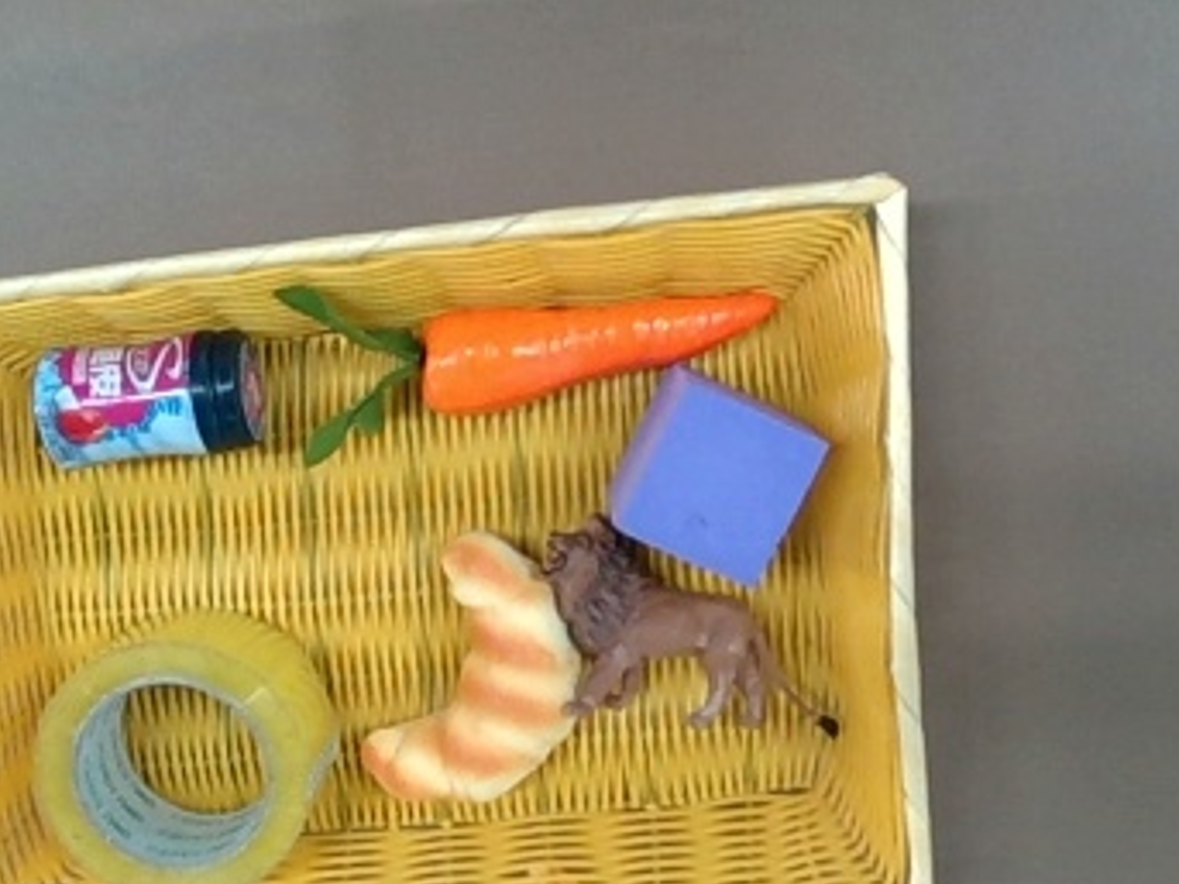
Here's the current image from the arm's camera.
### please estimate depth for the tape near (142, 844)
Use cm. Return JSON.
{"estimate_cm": 54.4}

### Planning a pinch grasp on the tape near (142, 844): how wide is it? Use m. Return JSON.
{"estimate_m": 0.121}

